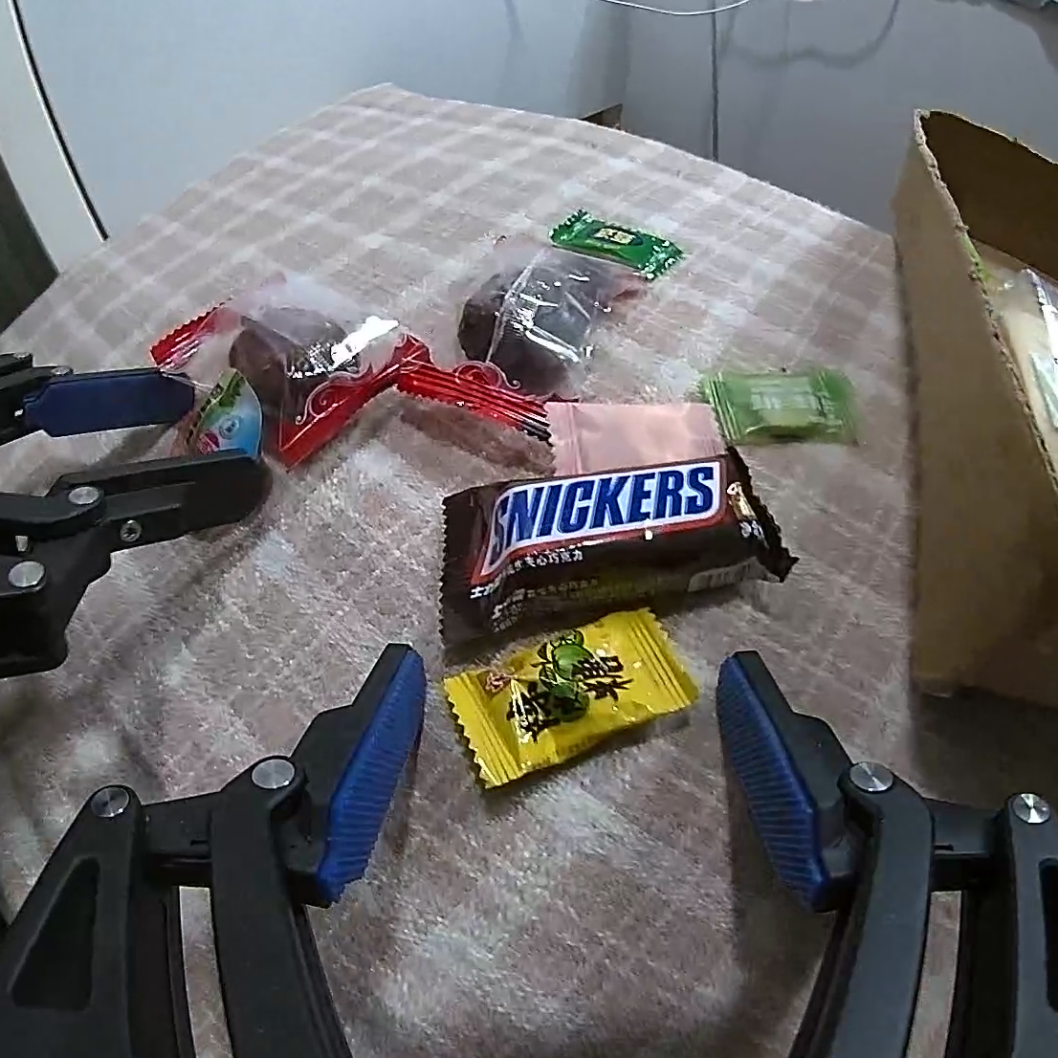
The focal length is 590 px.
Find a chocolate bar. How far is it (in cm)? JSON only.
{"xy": [533, 549], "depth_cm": 11.8}
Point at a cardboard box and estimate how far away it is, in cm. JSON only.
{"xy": [1011, 614], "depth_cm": 8.2}
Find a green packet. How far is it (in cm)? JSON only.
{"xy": [650, 255], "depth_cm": 19.7}
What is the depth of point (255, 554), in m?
0.137
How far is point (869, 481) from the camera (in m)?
0.149
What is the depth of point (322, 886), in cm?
5.9
